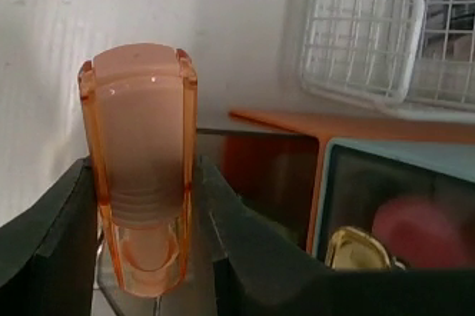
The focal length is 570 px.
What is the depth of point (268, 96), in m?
0.28
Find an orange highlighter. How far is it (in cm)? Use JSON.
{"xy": [139, 87], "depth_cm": 12.3}
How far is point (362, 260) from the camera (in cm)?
15.9
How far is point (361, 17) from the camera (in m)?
0.29
